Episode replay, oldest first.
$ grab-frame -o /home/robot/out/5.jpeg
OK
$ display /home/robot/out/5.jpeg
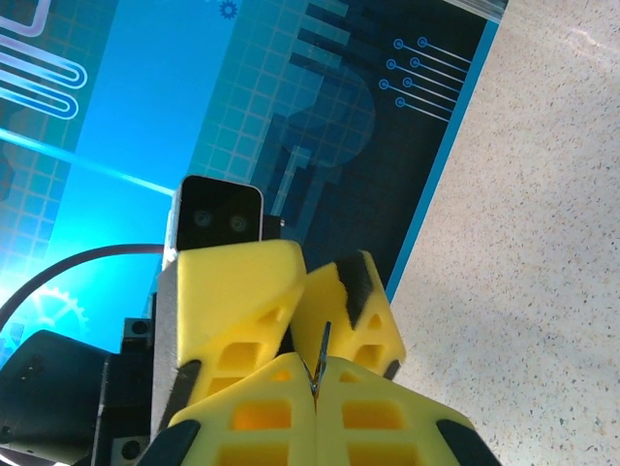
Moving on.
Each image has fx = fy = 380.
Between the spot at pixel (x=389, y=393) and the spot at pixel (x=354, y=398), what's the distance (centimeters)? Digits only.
0.7

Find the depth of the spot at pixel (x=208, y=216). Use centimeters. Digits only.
18.3

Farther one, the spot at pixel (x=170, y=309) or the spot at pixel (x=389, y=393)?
spot at pixel (x=170, y=309)

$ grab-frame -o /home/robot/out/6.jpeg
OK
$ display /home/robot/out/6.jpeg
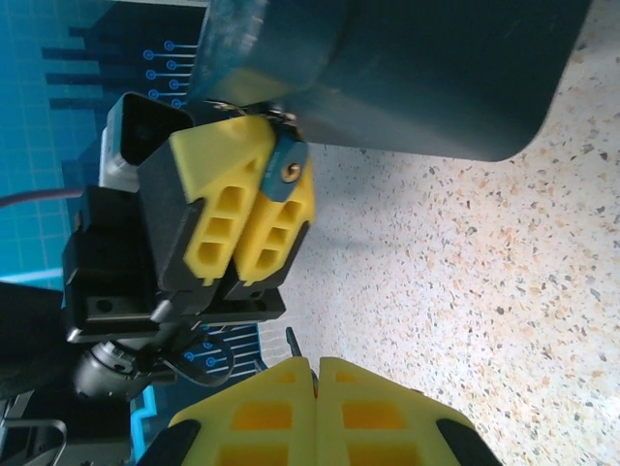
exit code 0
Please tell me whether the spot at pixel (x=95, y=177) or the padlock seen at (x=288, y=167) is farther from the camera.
spot at pixel (x=95, y=177)

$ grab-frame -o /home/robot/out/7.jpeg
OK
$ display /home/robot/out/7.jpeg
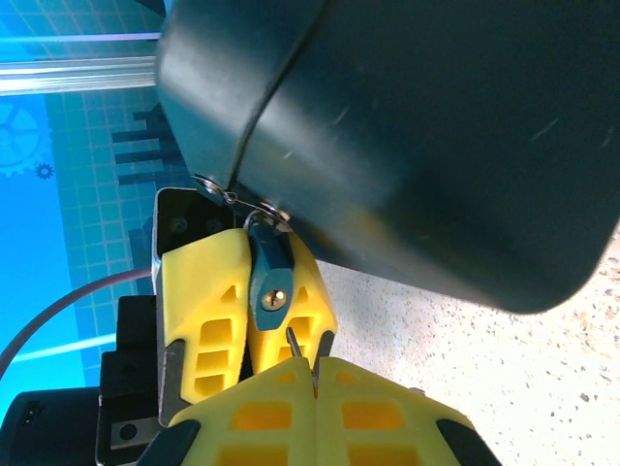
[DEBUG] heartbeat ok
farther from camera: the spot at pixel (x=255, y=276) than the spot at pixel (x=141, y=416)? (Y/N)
N

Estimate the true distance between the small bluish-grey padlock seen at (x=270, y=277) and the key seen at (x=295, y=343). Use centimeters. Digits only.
3.2

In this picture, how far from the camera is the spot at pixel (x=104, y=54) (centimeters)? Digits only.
70.3

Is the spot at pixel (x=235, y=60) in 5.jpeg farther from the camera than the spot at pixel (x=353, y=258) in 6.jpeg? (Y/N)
Y

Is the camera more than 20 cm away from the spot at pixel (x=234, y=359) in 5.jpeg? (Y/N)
N

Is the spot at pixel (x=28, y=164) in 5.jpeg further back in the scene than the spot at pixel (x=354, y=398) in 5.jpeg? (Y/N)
Y

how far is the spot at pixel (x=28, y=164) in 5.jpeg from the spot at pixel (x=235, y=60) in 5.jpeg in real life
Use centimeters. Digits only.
39.5

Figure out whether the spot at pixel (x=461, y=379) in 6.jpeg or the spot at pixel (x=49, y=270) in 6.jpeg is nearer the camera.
spot at pixel (x=461, y=379) in 6.jpeg

